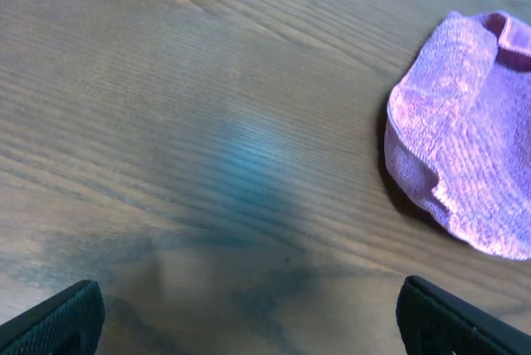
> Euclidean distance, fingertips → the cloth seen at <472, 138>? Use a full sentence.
The cloth seen at <472, 138> sits 28 cm from the gripper's fingertips.
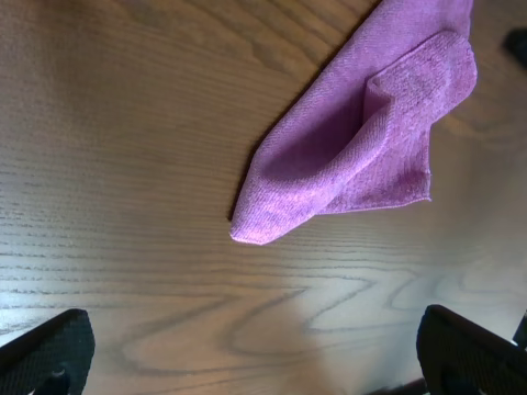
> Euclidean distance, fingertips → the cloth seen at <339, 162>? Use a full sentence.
The cloth seen at <339, 162> sits 22 cm from the gripper's fingertips.
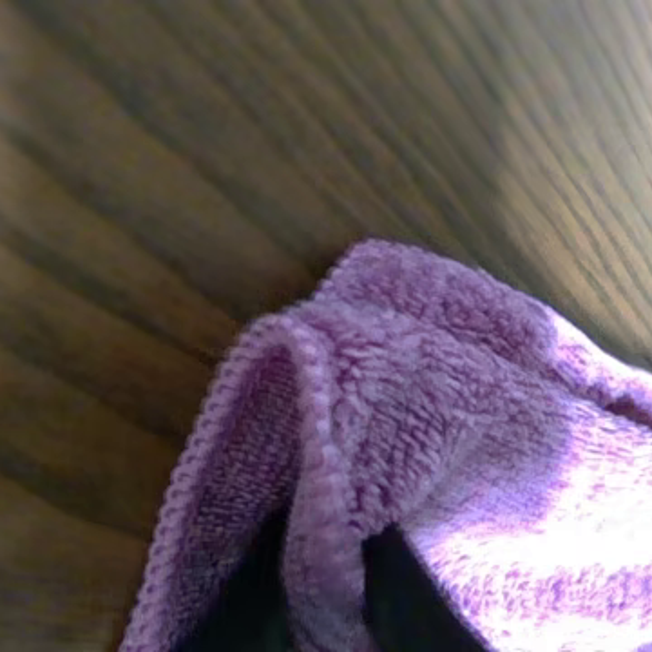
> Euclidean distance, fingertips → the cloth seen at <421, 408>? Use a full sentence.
The cloth seen at <421, 408> sits 3 cm from the gripper's fingertips.
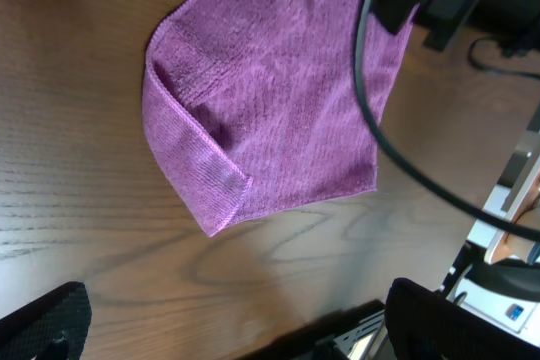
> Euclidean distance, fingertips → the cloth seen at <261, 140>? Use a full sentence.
The cloth seen at <261, 140> sits 20 cm from the gripper's fingertips.
